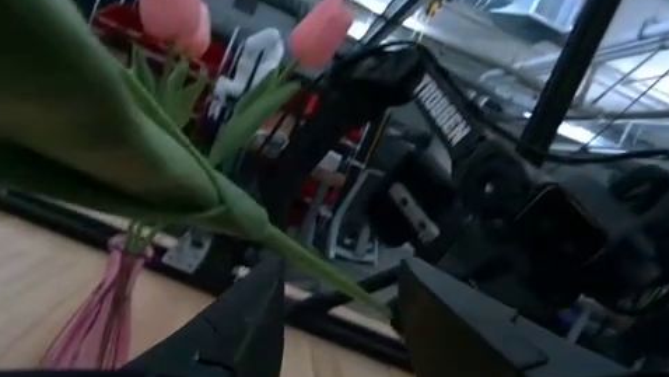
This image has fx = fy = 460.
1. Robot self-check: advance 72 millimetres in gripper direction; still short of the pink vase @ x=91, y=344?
yes
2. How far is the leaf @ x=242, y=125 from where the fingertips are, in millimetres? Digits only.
227
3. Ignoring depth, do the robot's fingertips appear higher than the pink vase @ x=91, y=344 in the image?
yes
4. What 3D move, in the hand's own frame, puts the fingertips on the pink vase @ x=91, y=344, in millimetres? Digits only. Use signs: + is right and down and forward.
-166, 155, 178
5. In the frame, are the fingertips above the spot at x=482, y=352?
yes
